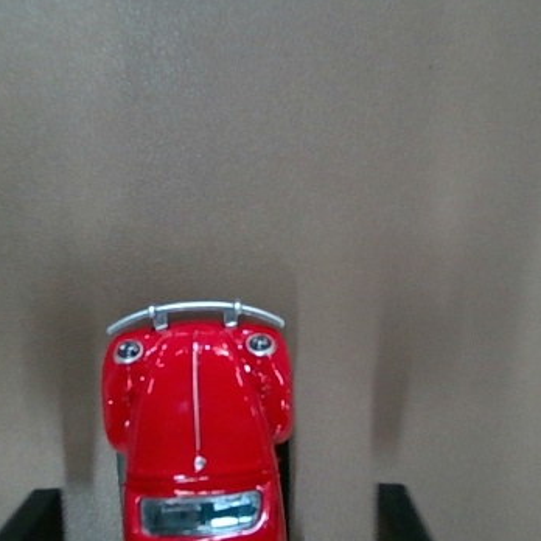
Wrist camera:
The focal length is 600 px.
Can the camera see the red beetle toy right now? yes
